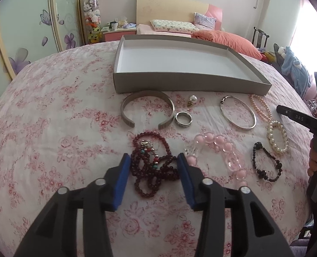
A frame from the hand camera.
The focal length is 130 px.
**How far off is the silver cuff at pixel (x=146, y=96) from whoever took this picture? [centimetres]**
18.5 centimetres

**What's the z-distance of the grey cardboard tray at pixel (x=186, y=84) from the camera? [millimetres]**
188 millimetres

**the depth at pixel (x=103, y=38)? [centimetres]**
149.8 centimetres

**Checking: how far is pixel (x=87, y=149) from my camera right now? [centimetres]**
13.0 centimetres

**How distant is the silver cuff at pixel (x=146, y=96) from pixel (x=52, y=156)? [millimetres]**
151 millimetres

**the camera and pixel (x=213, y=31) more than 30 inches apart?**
yes

